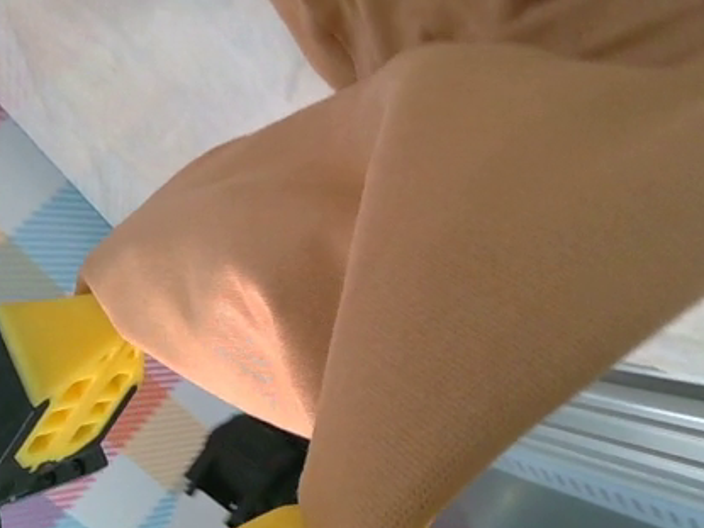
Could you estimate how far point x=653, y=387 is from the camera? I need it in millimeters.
313 millimeters
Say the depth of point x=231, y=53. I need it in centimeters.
32.3 centimeters
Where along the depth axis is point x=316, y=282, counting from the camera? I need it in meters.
0.149 meters
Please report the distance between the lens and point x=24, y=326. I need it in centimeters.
20.0 centimeters
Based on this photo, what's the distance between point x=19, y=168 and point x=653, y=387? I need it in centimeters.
63.1 centimeters
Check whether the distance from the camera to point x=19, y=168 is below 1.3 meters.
Yep
